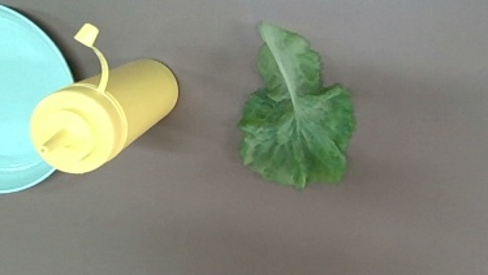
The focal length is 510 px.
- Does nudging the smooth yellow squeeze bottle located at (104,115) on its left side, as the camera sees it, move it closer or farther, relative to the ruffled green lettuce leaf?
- Closer.
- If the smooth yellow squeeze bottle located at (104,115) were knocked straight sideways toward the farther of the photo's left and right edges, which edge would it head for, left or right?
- Right.
